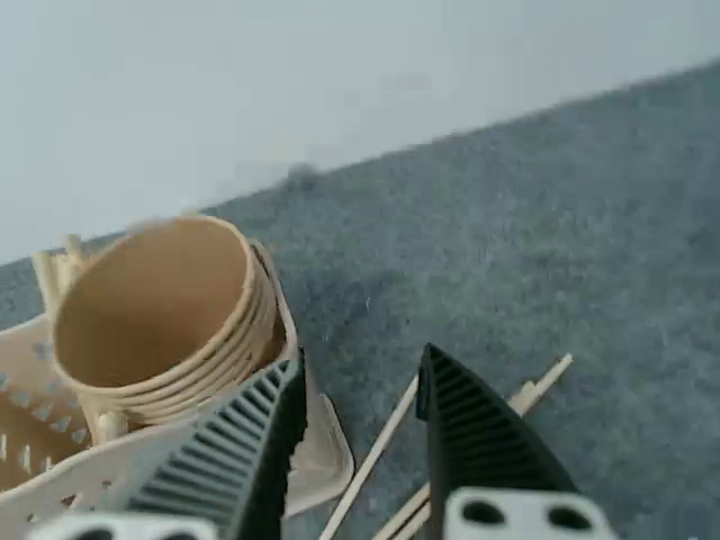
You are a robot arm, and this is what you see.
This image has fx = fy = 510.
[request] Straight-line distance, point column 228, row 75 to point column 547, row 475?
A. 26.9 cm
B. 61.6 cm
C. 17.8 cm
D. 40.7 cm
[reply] D. 40.7 cm
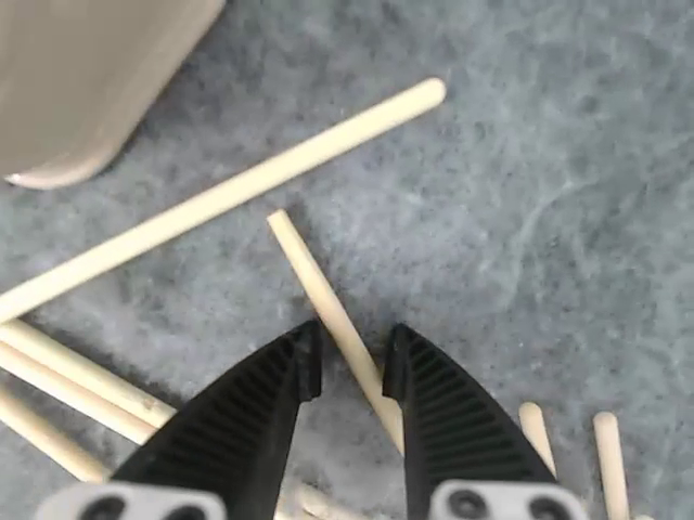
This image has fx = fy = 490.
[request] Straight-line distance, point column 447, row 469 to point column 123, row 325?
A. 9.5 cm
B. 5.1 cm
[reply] A. 9.5 cm
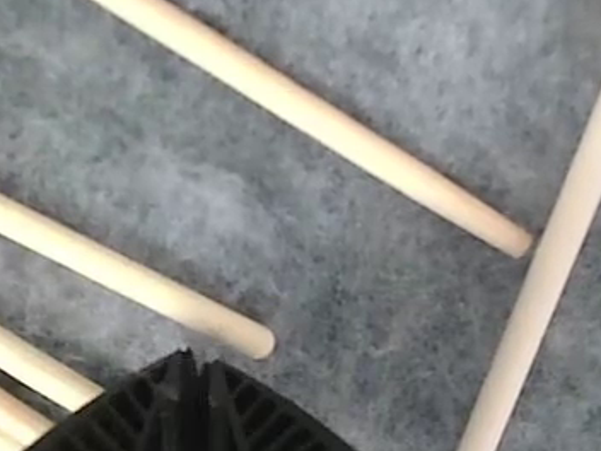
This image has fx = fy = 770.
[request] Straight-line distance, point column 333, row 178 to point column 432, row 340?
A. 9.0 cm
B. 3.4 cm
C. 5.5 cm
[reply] B. 3.4 cm
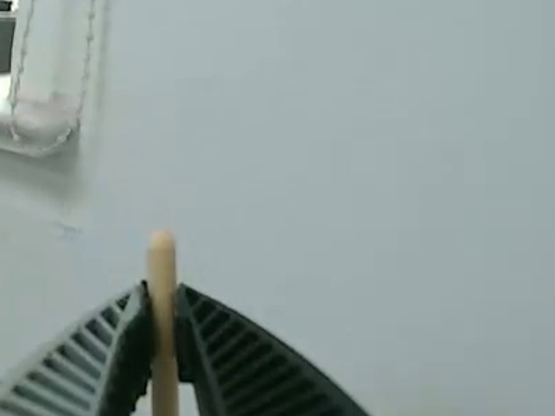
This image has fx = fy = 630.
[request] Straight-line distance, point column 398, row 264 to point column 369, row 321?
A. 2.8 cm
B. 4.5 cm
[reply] B. 4.5 cm
